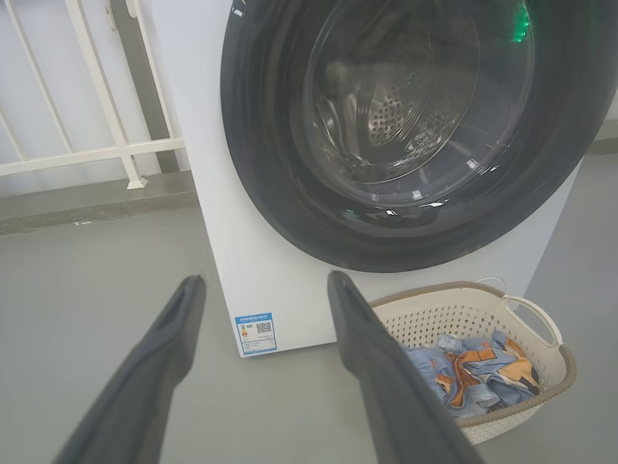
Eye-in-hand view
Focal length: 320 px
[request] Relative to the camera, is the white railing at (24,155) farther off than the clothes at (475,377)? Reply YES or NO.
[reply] YES
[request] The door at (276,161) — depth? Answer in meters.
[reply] That's 0.396 m.
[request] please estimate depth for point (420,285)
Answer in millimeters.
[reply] 592 mm, roughly.
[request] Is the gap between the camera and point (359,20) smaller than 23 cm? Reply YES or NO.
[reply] NO
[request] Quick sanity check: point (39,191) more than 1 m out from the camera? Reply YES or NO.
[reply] YES
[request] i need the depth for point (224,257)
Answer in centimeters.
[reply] Looks like 47.5 cm.
